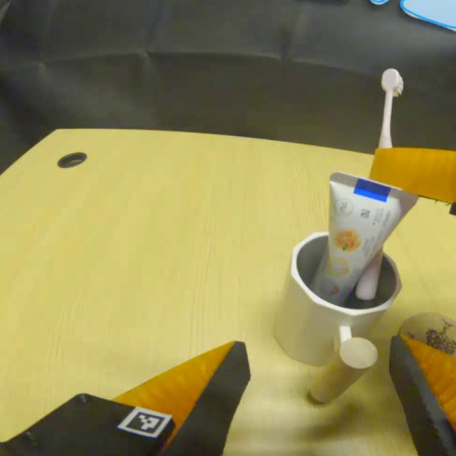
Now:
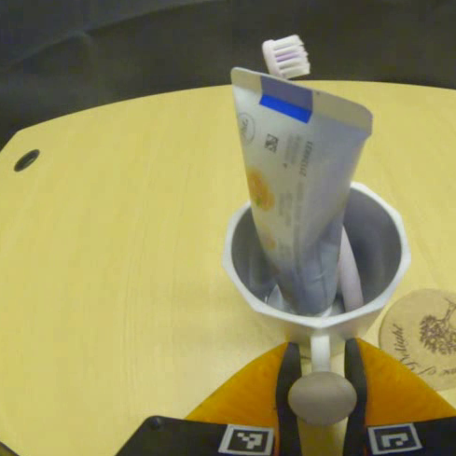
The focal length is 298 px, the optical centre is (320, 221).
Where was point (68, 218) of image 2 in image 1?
[125, 222]
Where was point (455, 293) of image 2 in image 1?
[448, 316]
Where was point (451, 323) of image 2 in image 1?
[447, 335]
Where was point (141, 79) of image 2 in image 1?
[190, 115]
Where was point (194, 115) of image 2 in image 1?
[242, 159]
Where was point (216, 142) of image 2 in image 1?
[265, 186]
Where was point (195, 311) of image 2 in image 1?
[258, 313]
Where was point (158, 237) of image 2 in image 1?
[222, 253]
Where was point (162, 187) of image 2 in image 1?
[222, 214]
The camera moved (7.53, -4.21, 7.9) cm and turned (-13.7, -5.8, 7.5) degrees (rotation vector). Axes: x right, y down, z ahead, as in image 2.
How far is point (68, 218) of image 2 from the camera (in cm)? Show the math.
Same point in image 1: (125, 222)
Lens distortion: too large to triangulate
Estimated depth ≈ 24.7 cm
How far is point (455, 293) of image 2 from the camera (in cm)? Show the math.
Same point in image 1: (448, 316)
Lens distortion: too large to triangulate
Estimated depth ≈ 23.8 cm
